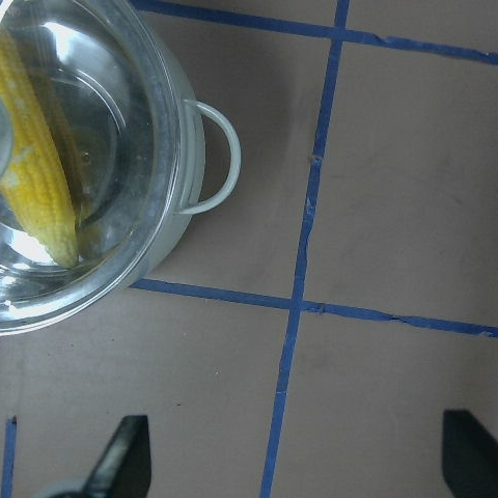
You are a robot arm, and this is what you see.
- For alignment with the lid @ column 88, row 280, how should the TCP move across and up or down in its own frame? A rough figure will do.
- left: 5 in, then up: 1 in
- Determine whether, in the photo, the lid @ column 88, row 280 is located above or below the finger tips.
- above
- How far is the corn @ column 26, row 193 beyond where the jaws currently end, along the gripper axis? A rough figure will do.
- 7 in
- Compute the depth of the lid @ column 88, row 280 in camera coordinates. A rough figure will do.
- 12 in
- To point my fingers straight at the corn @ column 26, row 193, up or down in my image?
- up
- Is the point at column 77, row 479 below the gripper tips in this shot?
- yes
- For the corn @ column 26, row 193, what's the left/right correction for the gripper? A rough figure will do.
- left: 7 in
